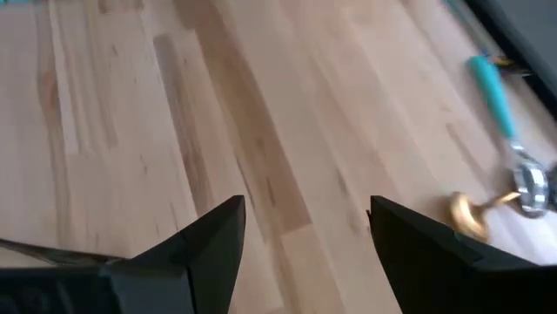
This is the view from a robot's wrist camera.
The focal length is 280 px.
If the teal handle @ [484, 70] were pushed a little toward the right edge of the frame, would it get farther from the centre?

yes

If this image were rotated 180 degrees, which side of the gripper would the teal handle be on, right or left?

left

